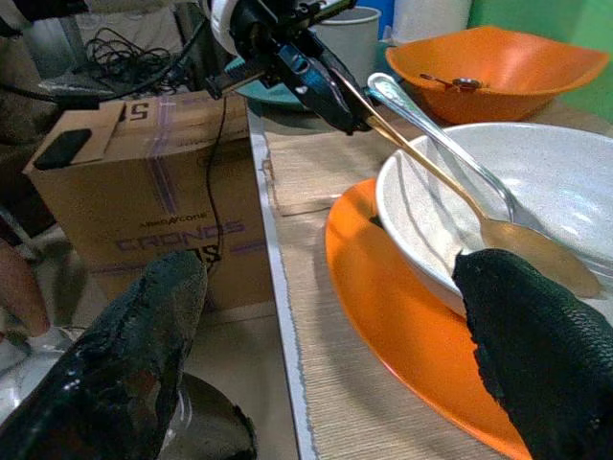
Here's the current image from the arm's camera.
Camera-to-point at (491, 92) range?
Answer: About 12.5 in
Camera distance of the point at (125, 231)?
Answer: About 34.8 in
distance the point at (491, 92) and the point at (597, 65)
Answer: About 4.9 in
